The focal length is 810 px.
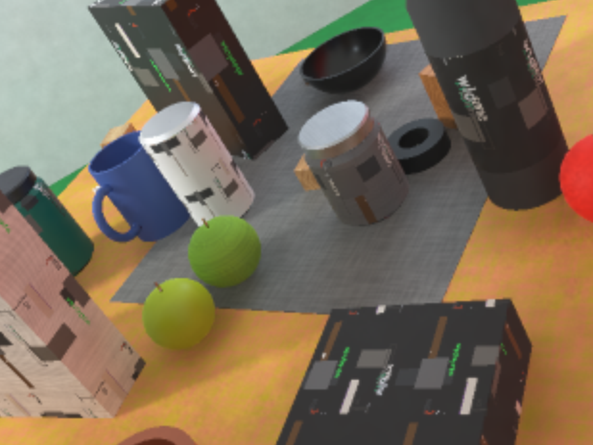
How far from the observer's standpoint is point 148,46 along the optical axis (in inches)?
35.12

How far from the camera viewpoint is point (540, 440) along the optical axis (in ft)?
1.586

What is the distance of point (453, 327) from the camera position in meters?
0.516

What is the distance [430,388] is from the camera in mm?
488

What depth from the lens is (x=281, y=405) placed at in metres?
0.608

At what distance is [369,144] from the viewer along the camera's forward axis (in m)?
0.675

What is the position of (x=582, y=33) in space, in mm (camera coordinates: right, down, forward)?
(294, -194, 798)

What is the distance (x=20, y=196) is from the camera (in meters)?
0.842

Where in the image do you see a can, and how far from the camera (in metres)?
(196, 163), 0.783 metres

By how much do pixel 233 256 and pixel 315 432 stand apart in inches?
9.31

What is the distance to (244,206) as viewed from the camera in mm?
826

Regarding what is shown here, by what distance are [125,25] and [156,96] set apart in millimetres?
109

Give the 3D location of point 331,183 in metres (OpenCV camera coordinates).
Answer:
(0.030, -0.034, 0.693)
